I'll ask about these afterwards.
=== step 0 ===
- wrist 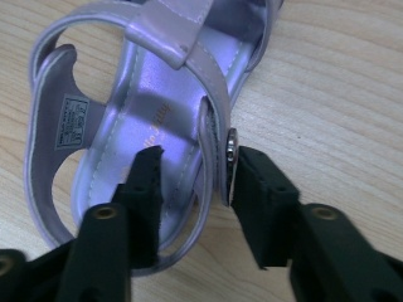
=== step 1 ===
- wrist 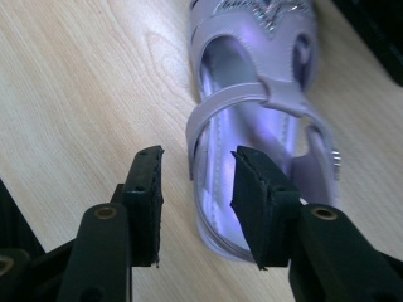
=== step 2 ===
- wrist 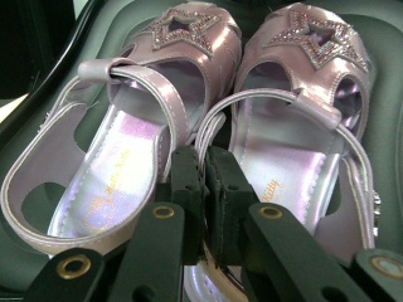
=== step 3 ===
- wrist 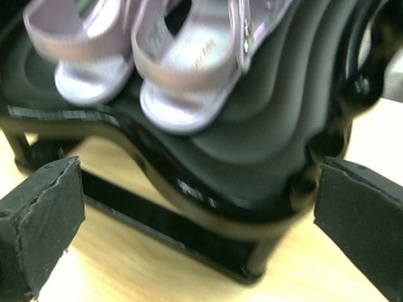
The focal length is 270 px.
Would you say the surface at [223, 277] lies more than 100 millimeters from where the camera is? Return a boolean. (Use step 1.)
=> true
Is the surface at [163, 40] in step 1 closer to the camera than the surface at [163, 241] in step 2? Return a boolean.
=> false
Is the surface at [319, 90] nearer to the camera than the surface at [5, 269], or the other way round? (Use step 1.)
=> the surface at [5, 269]
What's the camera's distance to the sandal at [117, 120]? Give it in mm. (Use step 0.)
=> 113 millimeters
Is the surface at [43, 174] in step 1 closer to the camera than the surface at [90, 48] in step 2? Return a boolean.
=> true
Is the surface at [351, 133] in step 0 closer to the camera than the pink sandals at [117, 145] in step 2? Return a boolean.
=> true
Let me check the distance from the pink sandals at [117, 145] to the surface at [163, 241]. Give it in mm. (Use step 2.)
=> 109 millimeters
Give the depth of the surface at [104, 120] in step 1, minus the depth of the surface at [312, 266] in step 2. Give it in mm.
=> 119 millimeters
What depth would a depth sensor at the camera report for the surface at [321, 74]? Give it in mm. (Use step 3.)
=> 188 millimeters
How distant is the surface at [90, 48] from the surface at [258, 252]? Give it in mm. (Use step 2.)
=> 215 millimeters
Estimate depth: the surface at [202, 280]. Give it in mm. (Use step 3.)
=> 223 millimeters
